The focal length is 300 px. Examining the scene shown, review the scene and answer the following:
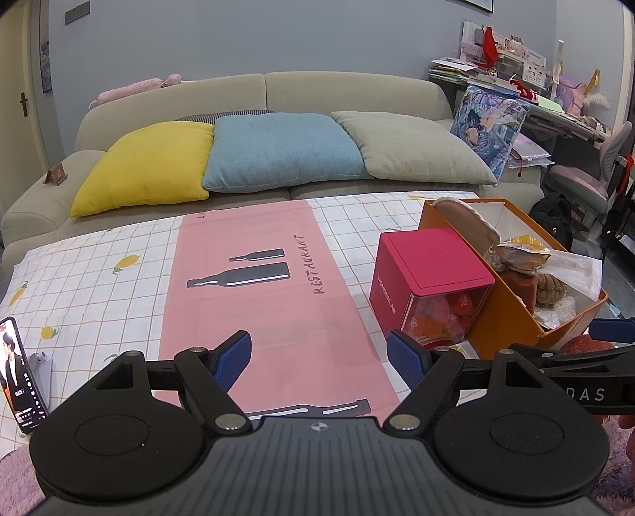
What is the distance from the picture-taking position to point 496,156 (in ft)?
2.779

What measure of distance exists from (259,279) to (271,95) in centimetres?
104.8

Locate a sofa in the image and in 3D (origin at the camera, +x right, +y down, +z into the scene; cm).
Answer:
[345,91], at (12.3, -81.9, 121.4)

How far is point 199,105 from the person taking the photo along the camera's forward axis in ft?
3.605

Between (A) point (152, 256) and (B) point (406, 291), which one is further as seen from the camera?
(A) point (152, 256)

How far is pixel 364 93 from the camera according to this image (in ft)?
4.038

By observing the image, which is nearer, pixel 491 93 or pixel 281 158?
pixel 281 158

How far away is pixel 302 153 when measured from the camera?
69.6 centimetres

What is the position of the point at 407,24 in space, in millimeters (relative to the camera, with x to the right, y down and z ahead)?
(482, -1326, 1158)

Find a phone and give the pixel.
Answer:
[18,375]

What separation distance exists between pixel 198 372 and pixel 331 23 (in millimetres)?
1632

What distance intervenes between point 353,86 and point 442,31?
75.1 centimetres

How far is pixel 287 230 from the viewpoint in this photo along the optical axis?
22.88 inches

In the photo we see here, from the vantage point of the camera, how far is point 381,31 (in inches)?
46.29

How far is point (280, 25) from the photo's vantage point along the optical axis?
1083mm

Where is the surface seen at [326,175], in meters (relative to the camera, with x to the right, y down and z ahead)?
(0.017, -0.230, 0.727)

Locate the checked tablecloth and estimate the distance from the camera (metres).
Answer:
[87,286], 0.439 metres

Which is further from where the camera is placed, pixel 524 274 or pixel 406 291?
pixel 524 274

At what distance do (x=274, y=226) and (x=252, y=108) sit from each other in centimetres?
85.8

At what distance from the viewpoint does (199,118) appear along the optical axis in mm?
995
